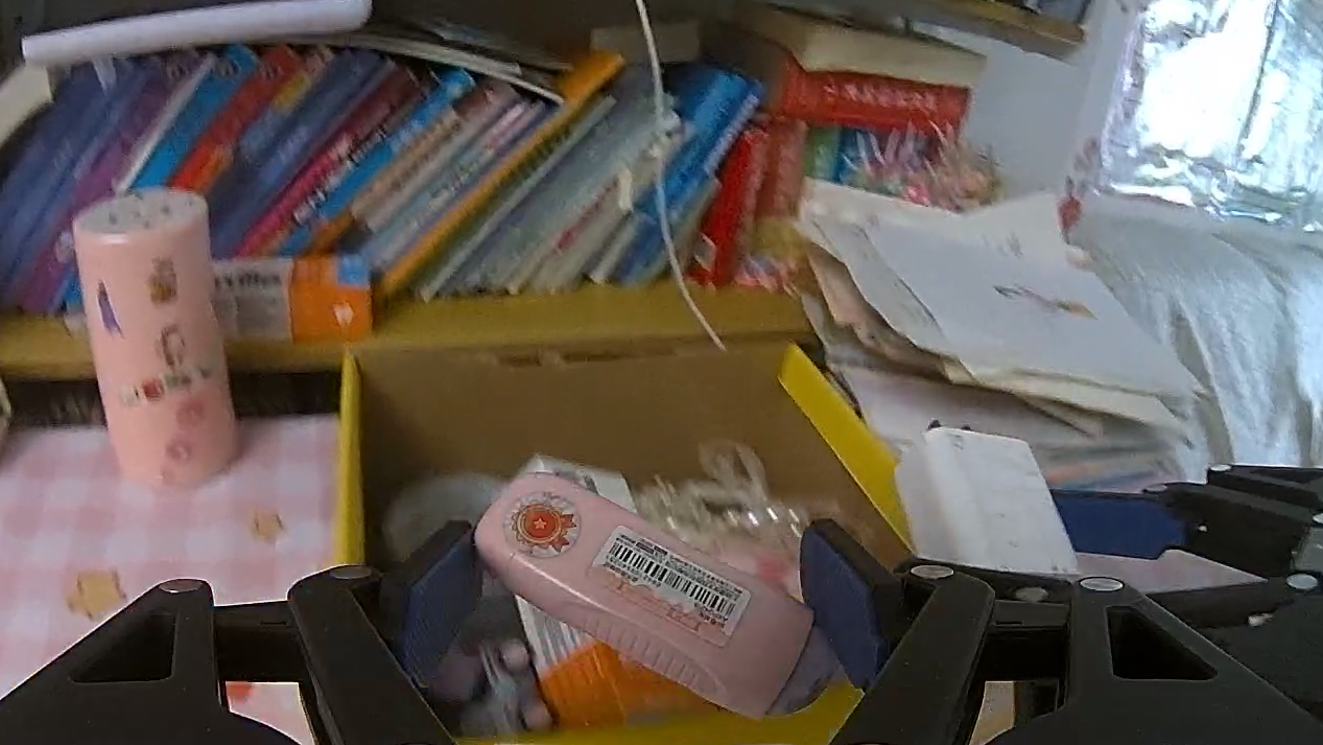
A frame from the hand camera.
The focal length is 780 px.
1. From this camera angle, which side of the pink eraser should you search to find the pink cylinder at x=142, y=251: left or right?
left
2. If you cropped inward from the left edge of this photo, which would be cut off first, the pink eraser or the pink cylinder at x=142, y=251?
the pink cylinder
3. With a close-up lens at one fixed working distance, which of the pink cylinder at x=142, y=251 or the pink eraser would take less scanning to image completely?
the pink eraser
4. Assuming the pink eraser and the pink cylinder at x=142, y=251 were identical in real size, which would cover fewer pixels, the pink cylinder at x=142, y=251 or the pink eraser?
the pink cylinder
5. Using the usual image convention with the origin at the top-left corner, which has a smaller row index: the pink cylinder at x=142, y=251 or the pink eraser?
the pink cylinder
6. In a largest-first ranking, would it be wrong to place the pink cylinder at x=142, y=251 behind the pink eraser?
yes
